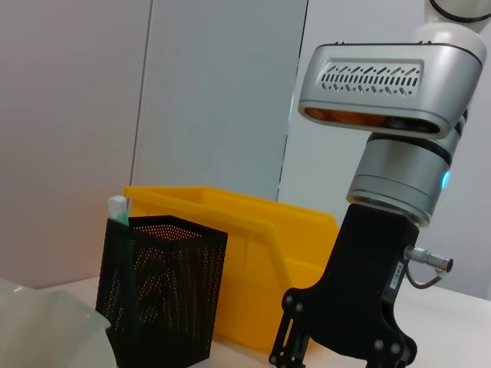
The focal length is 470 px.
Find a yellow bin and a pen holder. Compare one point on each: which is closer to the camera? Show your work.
Yellow bin: at (268, 231), depth ≈ 39.9 cm
Pen holder: at (163, 266), depth ≈ 34.0 cm
Compare the depths: 34.0 < 39.9
Closer to the camera: pen holder
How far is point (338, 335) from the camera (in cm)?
26.7
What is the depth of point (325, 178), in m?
0.91
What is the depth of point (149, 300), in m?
0.35
